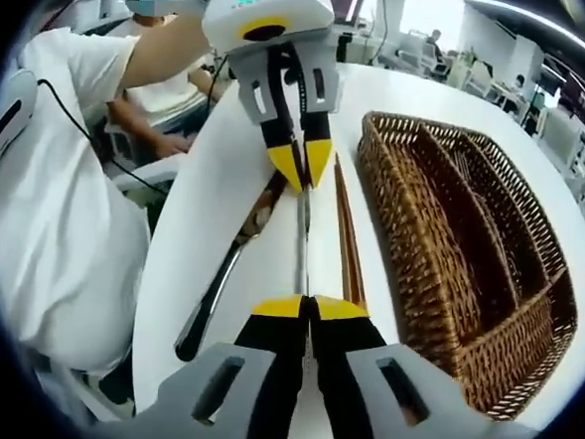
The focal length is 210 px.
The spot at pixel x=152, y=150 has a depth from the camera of 56.4 cm.
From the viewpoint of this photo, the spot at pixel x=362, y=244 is 17.2 cm away.
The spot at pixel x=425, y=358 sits 9.6 cm from the camera.
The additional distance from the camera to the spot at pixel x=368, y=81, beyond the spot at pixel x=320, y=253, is 26.9 cm.
